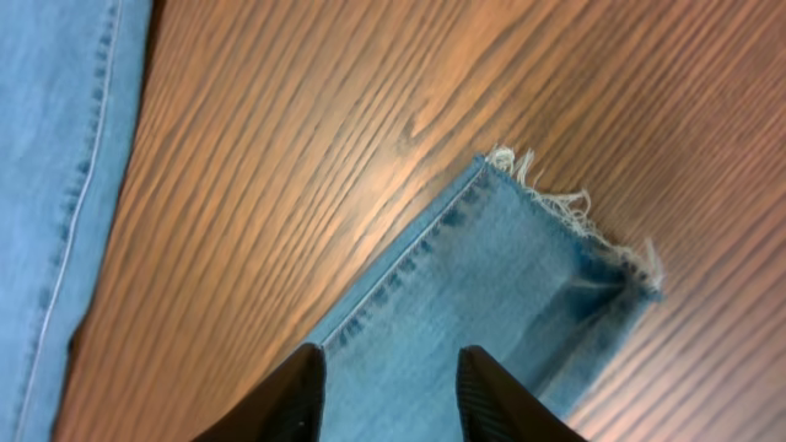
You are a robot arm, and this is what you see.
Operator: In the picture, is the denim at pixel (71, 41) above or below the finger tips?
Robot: above
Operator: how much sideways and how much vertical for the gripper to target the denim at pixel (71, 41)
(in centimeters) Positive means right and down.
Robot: [-19.2, -7.0]
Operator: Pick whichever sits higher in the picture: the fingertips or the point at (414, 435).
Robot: the fingertips
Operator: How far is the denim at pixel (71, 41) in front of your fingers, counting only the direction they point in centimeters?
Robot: 18.6
